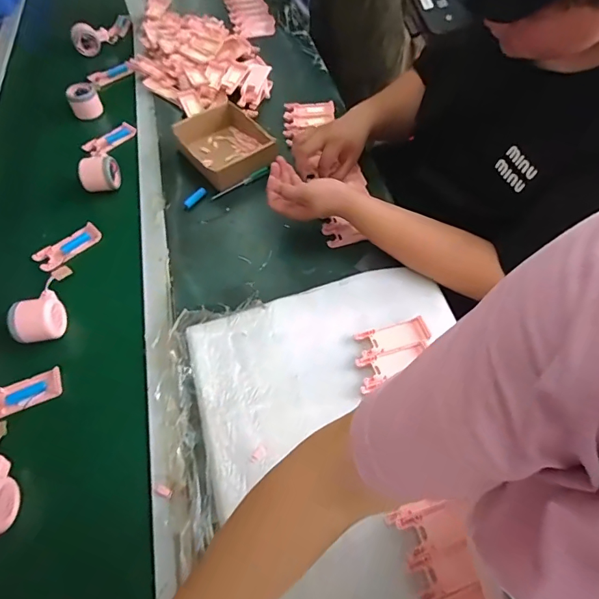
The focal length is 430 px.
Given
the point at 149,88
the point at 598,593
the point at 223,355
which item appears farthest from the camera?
the point at 149,88

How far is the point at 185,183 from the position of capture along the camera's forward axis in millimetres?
808

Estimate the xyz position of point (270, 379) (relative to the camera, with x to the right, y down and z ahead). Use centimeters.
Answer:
(-3.8, 10.6, 57.4)

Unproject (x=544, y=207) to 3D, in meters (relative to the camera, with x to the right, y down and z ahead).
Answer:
(0.381, -0.143, 0.660)

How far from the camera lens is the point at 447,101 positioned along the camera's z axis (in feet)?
2.508

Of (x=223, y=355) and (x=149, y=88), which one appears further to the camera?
(x=149, y=88)

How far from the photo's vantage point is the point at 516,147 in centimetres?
64.2

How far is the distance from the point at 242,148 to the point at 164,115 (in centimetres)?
20.7

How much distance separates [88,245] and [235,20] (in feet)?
2.585

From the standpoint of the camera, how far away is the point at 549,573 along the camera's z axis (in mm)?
208

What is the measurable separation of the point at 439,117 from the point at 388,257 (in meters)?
0.323

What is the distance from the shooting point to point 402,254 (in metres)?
0.667

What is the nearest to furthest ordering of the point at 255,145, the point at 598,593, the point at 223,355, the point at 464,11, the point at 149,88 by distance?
the point at 598,593 < the point at 464,11 < the point at 223,355 < the point at 255,145 < the point at 149,88

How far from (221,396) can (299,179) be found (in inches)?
14.64

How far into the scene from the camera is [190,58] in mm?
953

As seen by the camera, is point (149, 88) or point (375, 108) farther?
point (149, 88)

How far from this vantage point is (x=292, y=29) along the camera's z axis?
3.639 ft

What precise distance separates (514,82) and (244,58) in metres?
0.639

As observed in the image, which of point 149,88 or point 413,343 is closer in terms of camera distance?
point 413,343

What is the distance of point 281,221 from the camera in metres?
0.754

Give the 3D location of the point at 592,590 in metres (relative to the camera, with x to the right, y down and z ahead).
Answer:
(0.136, 0.135, 0.200)

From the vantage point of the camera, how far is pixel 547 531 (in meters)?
0.206

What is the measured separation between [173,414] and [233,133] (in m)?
0.585
